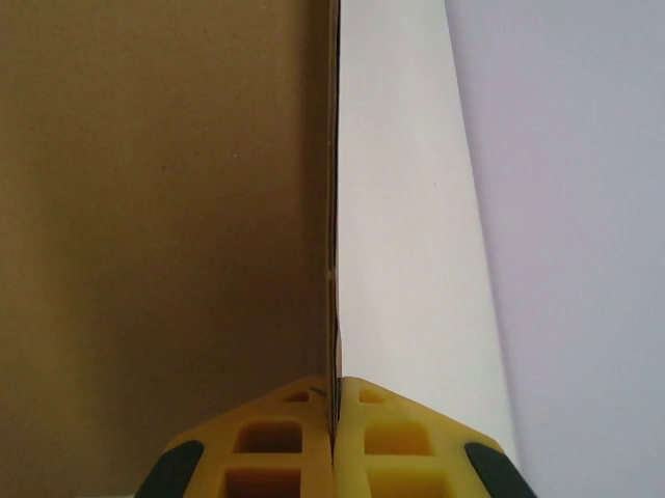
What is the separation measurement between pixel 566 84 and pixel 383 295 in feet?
0.905

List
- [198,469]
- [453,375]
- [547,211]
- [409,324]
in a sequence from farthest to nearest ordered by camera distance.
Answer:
[547,211]
[453,375]
[409,324]
[198,469]

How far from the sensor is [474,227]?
0.438 m

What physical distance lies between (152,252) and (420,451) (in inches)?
4.89

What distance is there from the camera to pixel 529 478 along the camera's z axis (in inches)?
21.27

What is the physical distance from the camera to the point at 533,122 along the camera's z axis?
403mm

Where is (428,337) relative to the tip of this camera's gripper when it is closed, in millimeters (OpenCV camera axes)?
(77, 38, 242)

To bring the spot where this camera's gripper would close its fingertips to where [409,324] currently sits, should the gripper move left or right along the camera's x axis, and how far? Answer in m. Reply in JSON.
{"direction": "right", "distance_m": 0.057}

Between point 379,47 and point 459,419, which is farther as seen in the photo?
point 459,419

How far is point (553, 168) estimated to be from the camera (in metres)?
0.403

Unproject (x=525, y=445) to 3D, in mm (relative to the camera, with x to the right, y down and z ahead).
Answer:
(249, 259, 526)

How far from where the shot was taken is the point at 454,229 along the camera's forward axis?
15.53 inches

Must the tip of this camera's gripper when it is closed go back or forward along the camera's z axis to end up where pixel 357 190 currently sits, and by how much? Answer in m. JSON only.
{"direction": "forward", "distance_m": 0.172}

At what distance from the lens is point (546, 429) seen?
0.502 metres

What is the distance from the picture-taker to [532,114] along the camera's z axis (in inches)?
15.77

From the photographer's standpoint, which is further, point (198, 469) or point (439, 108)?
point (439, 108)

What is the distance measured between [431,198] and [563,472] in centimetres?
41.6

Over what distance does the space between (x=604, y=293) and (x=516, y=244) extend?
9.6 cm

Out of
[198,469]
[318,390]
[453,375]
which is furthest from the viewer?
[453,375]

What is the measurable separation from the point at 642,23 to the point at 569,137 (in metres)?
0.100

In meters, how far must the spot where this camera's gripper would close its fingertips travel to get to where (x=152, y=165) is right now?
0.116

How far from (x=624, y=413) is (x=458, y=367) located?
0.702ft

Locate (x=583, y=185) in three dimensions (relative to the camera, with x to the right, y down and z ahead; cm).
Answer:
(24.2, -6.2, 39.1)

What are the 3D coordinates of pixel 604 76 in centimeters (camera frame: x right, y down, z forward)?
(23.9, -15.3, 35.6)

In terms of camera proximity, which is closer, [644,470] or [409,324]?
[409,324]

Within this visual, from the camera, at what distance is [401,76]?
32.4 cm

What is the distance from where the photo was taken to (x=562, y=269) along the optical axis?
42.7cm
